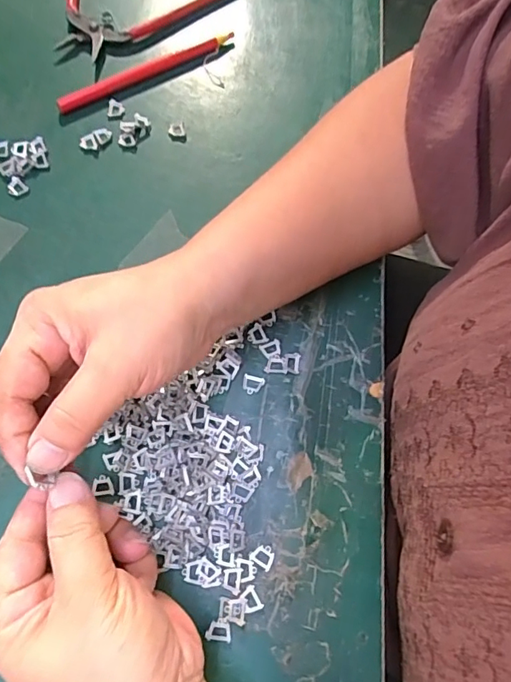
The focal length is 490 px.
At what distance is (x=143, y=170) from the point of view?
0.350m

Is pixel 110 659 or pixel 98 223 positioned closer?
pixel 110 659

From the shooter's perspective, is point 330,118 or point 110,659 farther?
point 330,118

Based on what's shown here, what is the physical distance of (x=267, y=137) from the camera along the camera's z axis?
363mm

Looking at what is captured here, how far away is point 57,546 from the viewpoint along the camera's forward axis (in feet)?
0.613

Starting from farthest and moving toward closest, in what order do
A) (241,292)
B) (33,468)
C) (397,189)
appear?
(397,189)
(241,292)
(33,468)

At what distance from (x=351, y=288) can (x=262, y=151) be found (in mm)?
121

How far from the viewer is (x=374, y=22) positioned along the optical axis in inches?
15.96

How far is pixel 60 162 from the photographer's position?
35.1cm

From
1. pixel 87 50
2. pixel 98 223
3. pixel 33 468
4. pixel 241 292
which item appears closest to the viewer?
pixel 33 468

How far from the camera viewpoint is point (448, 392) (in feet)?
0.726

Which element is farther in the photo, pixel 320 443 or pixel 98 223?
pixel 98 223

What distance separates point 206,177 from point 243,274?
14.8cm

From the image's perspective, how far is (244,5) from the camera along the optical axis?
1.330 feet

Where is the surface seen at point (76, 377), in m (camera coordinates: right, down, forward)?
(-0.072, 0.015, 0.197)

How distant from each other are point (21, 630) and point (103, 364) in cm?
10.6

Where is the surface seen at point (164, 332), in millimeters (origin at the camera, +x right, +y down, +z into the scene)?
(-39, -3, 208)

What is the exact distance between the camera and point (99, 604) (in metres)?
0.174

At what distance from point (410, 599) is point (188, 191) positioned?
0.280 m

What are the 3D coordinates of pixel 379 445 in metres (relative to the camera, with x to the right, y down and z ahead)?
(0.072, 0.062, 0.281)

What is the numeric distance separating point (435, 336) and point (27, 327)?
18.7 cm

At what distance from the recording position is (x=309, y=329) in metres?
0.308

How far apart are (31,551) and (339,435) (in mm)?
169
